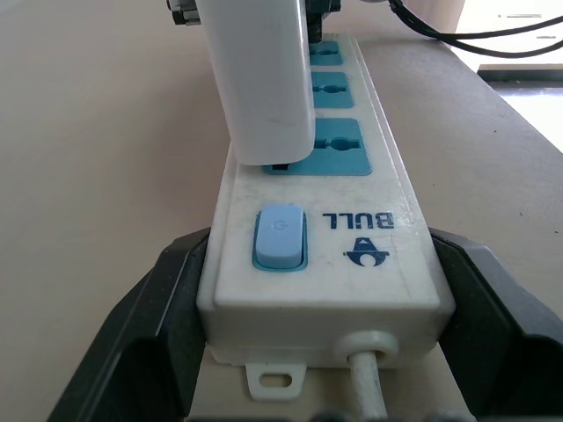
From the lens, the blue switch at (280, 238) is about 8.1cm away.
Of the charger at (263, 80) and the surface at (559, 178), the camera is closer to the charger at (263, 80).
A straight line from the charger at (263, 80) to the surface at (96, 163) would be 12.2cm long.
